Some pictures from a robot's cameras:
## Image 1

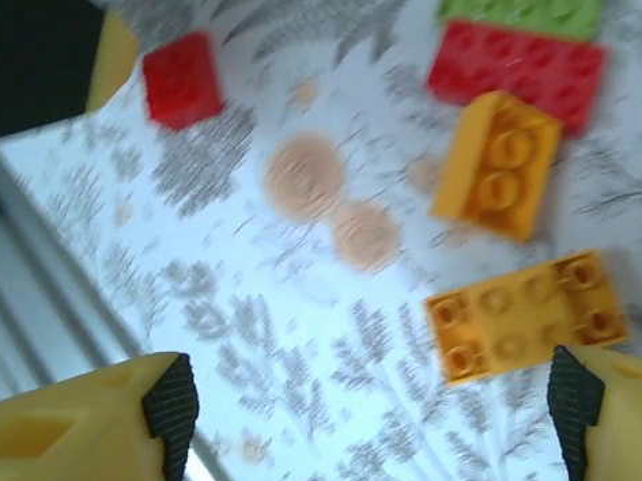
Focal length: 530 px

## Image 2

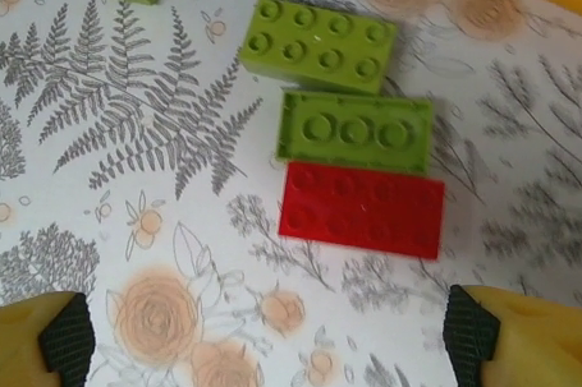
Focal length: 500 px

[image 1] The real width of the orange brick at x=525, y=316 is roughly 3.1 centimeters.
